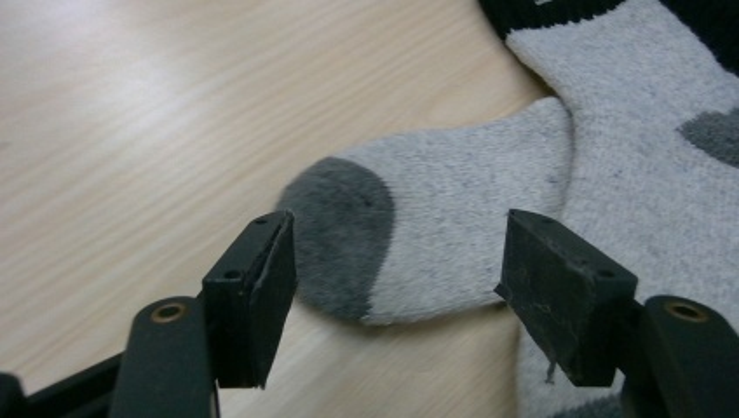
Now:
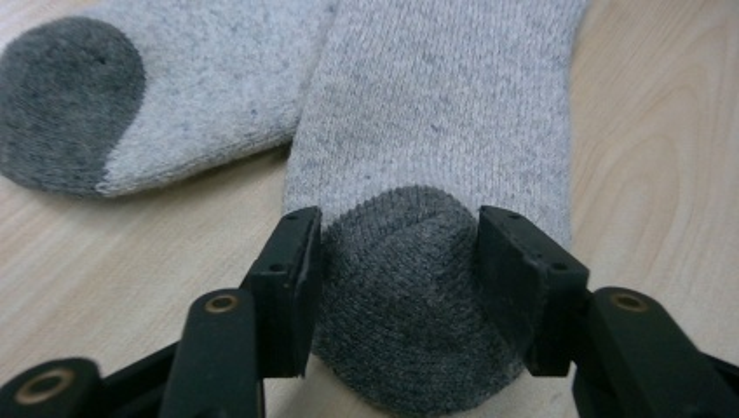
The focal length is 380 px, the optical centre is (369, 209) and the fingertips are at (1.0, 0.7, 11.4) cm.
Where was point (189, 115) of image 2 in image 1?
[433, 263]
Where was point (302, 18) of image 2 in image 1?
[525, 184]
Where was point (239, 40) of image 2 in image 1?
[470, 196]
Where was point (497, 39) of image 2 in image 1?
[718, 240]
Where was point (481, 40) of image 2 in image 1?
[702, 240]
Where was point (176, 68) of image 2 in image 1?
[418, 215]
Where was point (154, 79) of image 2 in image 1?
[400, 221]
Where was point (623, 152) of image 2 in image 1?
out of view
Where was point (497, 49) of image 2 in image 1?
[718, 251]
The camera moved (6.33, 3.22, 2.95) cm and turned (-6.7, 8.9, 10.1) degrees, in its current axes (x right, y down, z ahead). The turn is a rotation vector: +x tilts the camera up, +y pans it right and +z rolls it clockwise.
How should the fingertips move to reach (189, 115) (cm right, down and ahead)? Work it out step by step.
Match in image 1: (433, 263)
Lens distortion: small
Corrected for the turn = (433, 263) rotated by (6.7, -8.9, -10.1) degrees = (378, 211)
Parallax in x = 378 - 189 = 189 px
Pixels from centre = 378 - 369 = 9 px
Depth = (focal length * move right - pixels from centre * move ahead) / parallax = (380 * 6.33 - 9 * 2.95) / 189 = (2405.4 - 26.55) / 189 = 2378.85 / 189 = 12.6 cm
Right of the camera = (x - centre x) * depth / focal length = (189 - 369) * 12.6 / 380 = -6.0 cm
Down from the camera = (y - centre y) * depth / focal length = (115 - 209) * 12.6 / 380 = -3.1 cm
From the fingertips = (right, down, depth) - fingertips = (-6.0, -3.1, 12.6) - (1.0, 0.7, 11.4) = (-7.0, -3.8, 1.2) cm
Between the fingers? no
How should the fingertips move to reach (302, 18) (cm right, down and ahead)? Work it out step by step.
Match in image 1: (525, 184)
Lens distortion: small
Corrected for the turn = (525, 184) rotated by (6.7, -8.9, -10.1) degrees = (452, 120)
Parallax in x = 452 - 302 = 150 px
Pixels from centre = 452 - 369 = 83 px
Depth = (focal length * move right - pixels from centre * move ahead) / parallax = (380 * 6.33 - 83 * 2.95) / 150 = (2405.4 - 244.85) / 150 = 2160.55 / 150 = 14.4 cm
Right of the camera = (x - centre x) * depth / focal length = (302 - 369) * 14.4 / 380 = -2.5 cm
Down from the camera = (y - centre y) * depth / focal length = (18 - 209) * 14.4 / 380 = -7.2 cm
From the fingertips = (right, down, depth) - fingertips = (-2.5, -7.2, 14.4) - (1.0, 0.7, 11.4) = (-3.5, -7.9, 3.0) cm
Between the fingers? no
